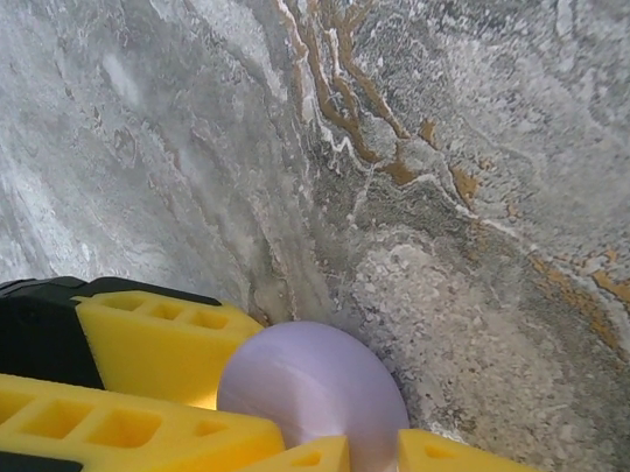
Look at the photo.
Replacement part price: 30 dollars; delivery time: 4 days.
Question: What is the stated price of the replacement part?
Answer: 30 dollars

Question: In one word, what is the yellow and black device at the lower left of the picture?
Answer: Gripper

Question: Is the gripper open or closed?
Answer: The gripper is partly closed, with its fingers around a rounded object.

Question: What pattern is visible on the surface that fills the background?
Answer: The surface has a grey, marble-like pattern with white and golden-brown veins.

